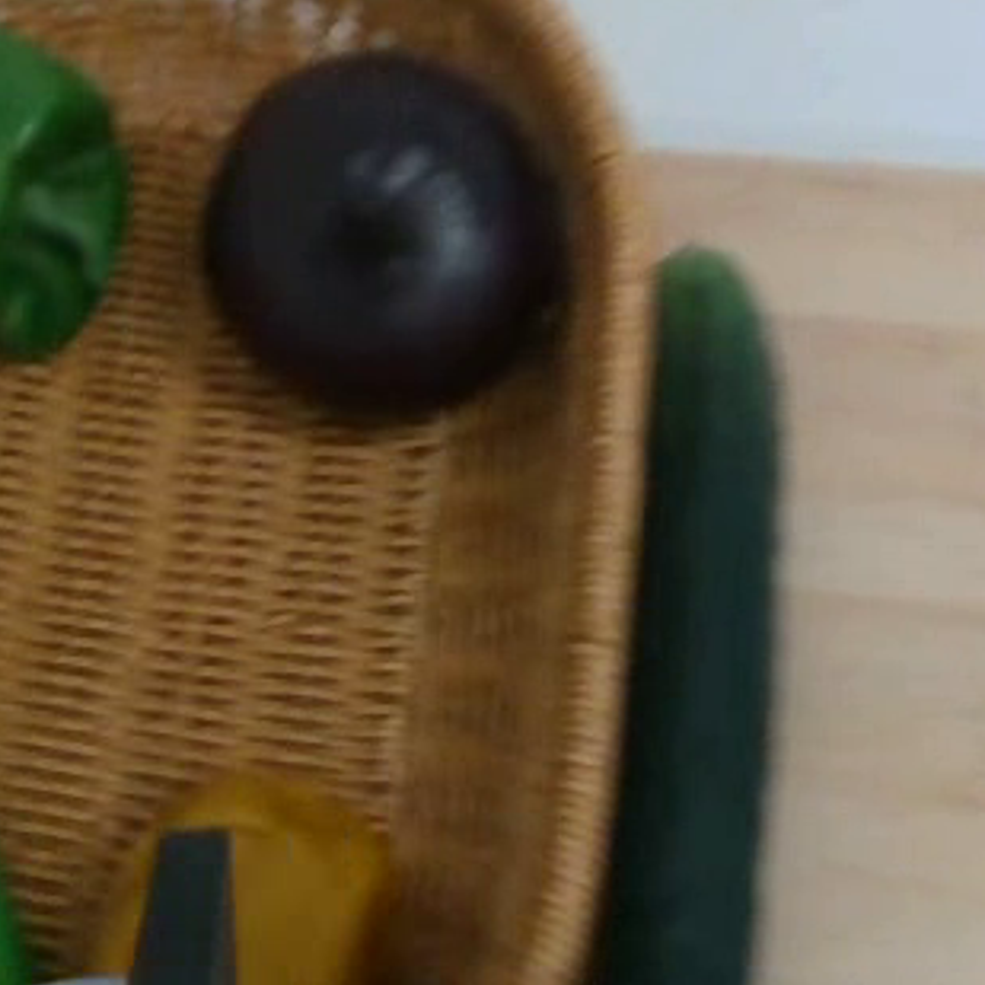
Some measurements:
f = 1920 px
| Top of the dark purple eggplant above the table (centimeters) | 8.2 |
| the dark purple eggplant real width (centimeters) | 7.8 |
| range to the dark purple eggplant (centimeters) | 41.4 |
